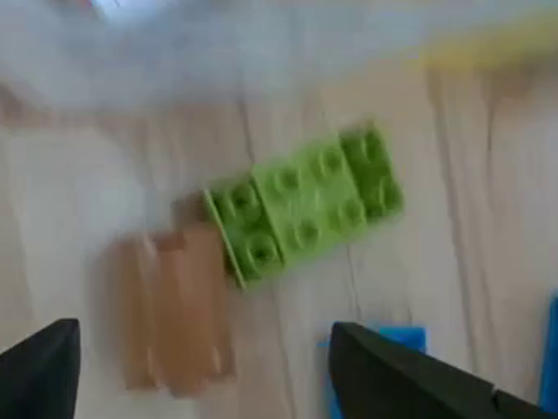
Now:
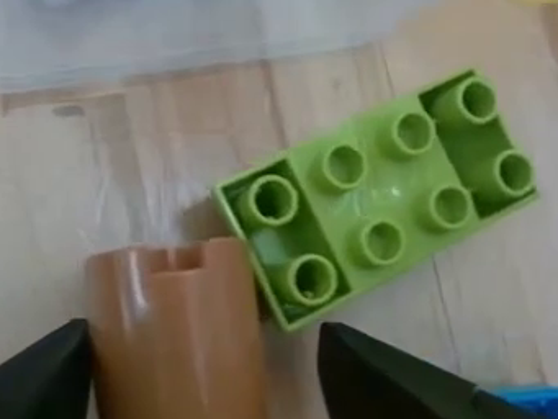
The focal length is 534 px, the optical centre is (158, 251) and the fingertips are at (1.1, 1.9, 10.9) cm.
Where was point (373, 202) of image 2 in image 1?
[304, 206]
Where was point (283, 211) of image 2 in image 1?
[248, 209]
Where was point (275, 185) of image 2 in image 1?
[244, 190]
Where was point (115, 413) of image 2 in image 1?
[128, 339]
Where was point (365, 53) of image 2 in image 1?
[309, 96]
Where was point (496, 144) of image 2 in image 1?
[382, 178]
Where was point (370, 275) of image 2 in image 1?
[298, 255]
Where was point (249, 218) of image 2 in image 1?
[226, 212]
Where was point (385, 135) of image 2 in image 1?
[315, 163]
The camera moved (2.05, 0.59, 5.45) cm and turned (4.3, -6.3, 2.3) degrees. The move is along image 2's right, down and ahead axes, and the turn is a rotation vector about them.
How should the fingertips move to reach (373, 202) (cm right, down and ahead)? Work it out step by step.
In image 1: (304, 206)
Lens distortion: small
With the camera's turn undone = (304, 206) rotated by (-4.3, 6.3, -2.3) degrees = (367, 238)
Shift in y = 238 - 202 = 36 px
Pixels from centre = 238 - 251 = -13 px
Depth = (focal length * move down - pixels from centre * move ahead) / shift = (534 * 0.59 - (-13) * 5.45) / 36 = (315.06 - (-70.85)) / 36 = 385.91 / 36 = 10.7 cm
Right of the camera = (x - centre x) * depth / focal length = (373 - 158) * 10.7 / 534 = 4.3 cm
Down from the camera = (y - centre y) * depth / focal length = (202 - 251) * 10.7 / 534 = -1.0 cm
From the fingertips = (right, down, depth) - fingertips = (4.3, -1.0, 10.7) - (1.1, 1.9, 10.9) = (3.2, -2.9, -0.2) cm
Would closing now pinch that exact spot? no
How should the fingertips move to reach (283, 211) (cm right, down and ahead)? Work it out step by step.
In image 1: (248, 209)
Lens distortion: small
With the camera's turn undone = (248, 209) rotated by (-4.3, 6.3, -2.3) degrees = (308, 244)
Shift in y = 244 - 211 = 33 px
Pixels from centre = 244 - 251 = -7 px
Depth = (focal length * move down - pixels from centre * move ahead) / shift = (534 * 0.59 - (-7) * 5.45) / 33 = (315.06 - (-38.15)) / 33 = 353.21 / 33 = 10.7 cm
Right of the camera = (x - centre x) * depth / focal length = (283 - 158) * 10.7 / 534 = 2.5 cm
Down from the camera = (y - centre y) * depth / focal length = (211 - 251) * 10.7 / 534 = -0.8 cm
From the fingertips = (right, down, depth) - fingertips = (2.5, -0.8, 10.7) - (1.1, 1.9, 10.9) = (1.4, -2.7, -0.2) cm
Would closing now pinch that exact spot? no
